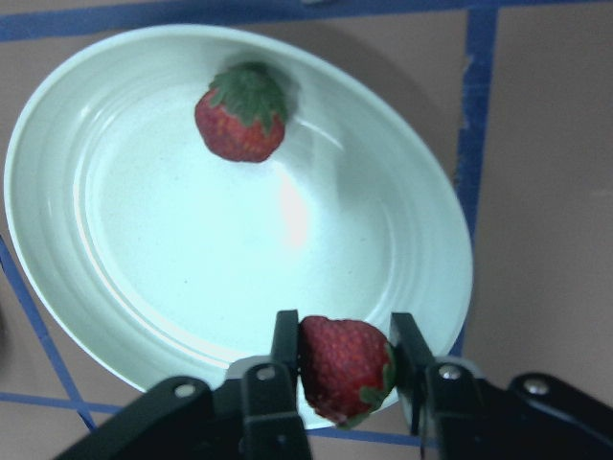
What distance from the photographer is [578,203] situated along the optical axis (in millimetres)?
177

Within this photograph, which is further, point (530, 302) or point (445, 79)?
point (530, 302)

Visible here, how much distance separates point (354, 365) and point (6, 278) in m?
0.223

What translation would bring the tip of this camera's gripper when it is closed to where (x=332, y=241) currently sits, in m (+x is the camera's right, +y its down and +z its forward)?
(-0.003, -0.033, 0.037)

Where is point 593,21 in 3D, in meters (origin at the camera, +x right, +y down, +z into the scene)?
(0.092, -0.068, 0.146)

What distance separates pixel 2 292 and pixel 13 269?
0.079 ft

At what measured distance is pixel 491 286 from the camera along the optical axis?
0.665 feet

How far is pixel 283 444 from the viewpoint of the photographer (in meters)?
0.080

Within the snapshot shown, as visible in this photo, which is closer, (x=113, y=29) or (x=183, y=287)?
(x=113, y=29)

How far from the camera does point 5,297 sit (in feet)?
0.862

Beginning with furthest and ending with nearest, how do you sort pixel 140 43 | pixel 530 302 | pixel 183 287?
pixel 183 287 > pixel 530 302 > pixel 140 43

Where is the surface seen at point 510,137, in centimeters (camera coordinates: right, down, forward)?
(7.4, -3.4, 16.9)

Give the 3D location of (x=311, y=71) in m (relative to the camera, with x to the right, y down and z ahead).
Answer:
(-0.001, -0.053, 0.150)

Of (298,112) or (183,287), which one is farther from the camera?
(183,287)

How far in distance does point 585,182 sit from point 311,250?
0.113 metres

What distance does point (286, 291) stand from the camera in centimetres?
21.5

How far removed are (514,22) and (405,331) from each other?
10.9cm

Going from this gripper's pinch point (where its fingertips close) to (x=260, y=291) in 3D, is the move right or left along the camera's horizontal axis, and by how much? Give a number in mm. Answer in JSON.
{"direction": "left", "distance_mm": 38}

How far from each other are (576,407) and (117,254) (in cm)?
19.7

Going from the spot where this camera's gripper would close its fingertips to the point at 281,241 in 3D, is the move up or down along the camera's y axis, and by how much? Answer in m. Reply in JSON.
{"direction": "up", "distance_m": 0.033}

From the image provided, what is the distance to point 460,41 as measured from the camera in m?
0.155

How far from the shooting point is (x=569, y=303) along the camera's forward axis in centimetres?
20.0

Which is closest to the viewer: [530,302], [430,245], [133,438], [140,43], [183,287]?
[133,438]

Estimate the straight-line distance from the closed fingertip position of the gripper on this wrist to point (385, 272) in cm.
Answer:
4.7

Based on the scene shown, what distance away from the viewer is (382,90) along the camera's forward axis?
16.8 cm

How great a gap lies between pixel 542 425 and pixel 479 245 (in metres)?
0.106

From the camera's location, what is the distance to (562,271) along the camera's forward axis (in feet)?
0.633
